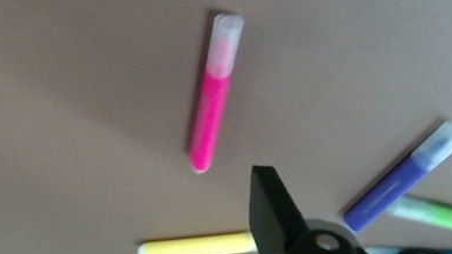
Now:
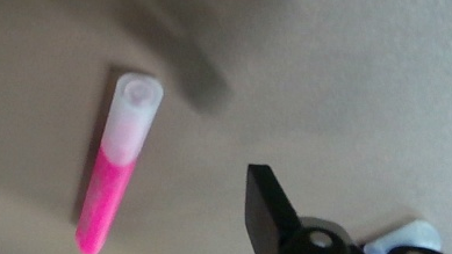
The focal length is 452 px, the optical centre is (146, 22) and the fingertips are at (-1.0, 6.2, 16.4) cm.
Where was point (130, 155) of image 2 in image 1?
[226, 68]
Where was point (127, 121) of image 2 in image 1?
[223, 41]
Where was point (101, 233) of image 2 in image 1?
[209, 145]
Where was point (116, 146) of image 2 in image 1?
[217, 64]
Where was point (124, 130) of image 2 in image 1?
[222, 49]
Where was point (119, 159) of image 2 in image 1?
[219, 73]
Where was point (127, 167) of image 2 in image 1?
[225, 79]
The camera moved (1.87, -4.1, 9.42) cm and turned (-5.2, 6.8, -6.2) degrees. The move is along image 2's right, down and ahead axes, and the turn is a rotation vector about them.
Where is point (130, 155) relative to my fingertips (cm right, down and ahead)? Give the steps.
Same point in image 1: (226, 68)
Lens distortion: small
With the camera's turn undone = (226, 68) rotated by (5.2, -6.8, 6.2) degrees = (168, 32)
Shift in y = 32 - 155 = -123 px
Pixels from centre = 32 - 22 = 10 px
Depth = (focal length * move down - pixels from centre * move ahead) / shift = (452 * (-4.1) - 10 * 9.42) / (-123) = (-1853.2 - 94.2) / (-123) = -1947.4 / (-123) = 15.8 cm
Right of the camera = (x - centre x) * depth / focal length = (130 - 146) * 15.8 / 452 = -0.6 cm
Down from the camera = (y - centre y) * depth / focal length = (155 - 22) * 15.8 / 452 = 4.6 cm
Offset = (right, down, depth) - fingertips = (-0.6, 4.6, 15.8) - (-1.0, 6.2, 16.4) = (0.4, -1.6, -0.6) cm
Is that point where the fingertips would close? maybe
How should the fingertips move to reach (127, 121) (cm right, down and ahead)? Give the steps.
Same point in image 1: (223, 41)
Lens distortion: small
With the camera's turn undone = (223, 41) rotated by (5.2, -6.8, 6.2) degrees = (168, 5)
Shift in y = 5 - 121 = -116 px
Pixels from centre = 5 - 22 = -17 px
Depth = (focal length * move down - pixels from centre * move ahead) / shift = (452 * (-4.1) - (-17) * 9.42) / (-116) = (-1853.2 - (-160.14)) / (-116) = -1693.06 / (-116) = 14.6 cm
Right of the camera = (x - centre x) * depth / focal length = (127 - 146) * 14.6 / 452 = -0.6 cm
Down from the camera = (y - centre y) * depth / focal length = (121 - 22) * 14.6 / 452 = 3.2 cm
Offset = (right, down, depth) - fingertips = (-0.6, 3.2, 14.6) - (-1.0, 6.2, 16.4) = (0.4, -3.0, -1.8) cm
Is that point where the fingertips would close? no
